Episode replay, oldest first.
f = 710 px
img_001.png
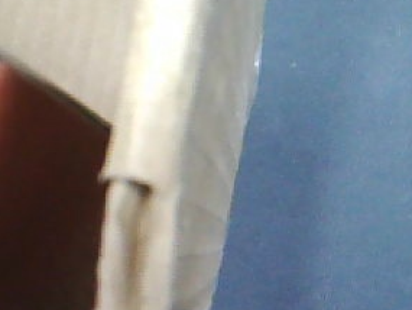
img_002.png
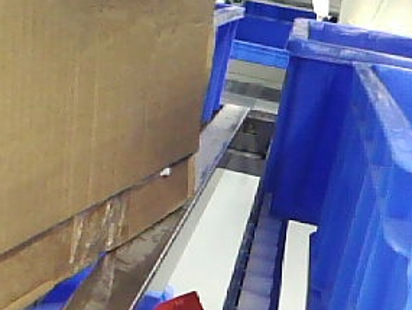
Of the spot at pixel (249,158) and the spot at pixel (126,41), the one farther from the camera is the spot at pixel (249,158).
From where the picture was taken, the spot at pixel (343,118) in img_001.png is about 688 millimetres away.
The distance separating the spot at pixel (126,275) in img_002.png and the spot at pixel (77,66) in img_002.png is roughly 152 millimetres.
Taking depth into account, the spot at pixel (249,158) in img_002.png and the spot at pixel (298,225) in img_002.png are 241 millimetres apart.
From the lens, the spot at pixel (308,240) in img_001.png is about 603 millimetres away.
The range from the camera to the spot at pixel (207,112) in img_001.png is 105 millimetres.
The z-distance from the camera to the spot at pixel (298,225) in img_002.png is 735 millimetres.
